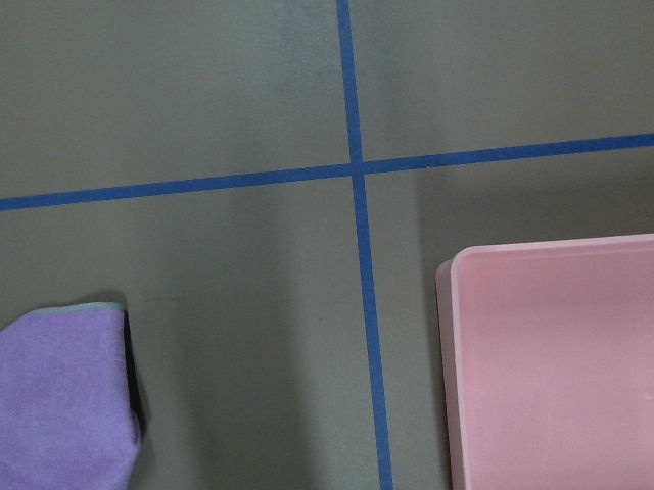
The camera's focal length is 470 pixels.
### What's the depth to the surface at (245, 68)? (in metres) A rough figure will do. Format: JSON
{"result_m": 0.39}

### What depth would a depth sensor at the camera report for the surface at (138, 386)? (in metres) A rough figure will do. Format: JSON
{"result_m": 0.39}

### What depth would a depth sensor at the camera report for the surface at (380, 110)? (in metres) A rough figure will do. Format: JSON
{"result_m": 0.38}

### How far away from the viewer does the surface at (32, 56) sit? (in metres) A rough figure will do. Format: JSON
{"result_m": 0.40}

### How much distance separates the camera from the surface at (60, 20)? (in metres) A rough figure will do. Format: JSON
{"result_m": 0.40}

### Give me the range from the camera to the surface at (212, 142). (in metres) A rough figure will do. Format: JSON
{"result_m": 0.39}

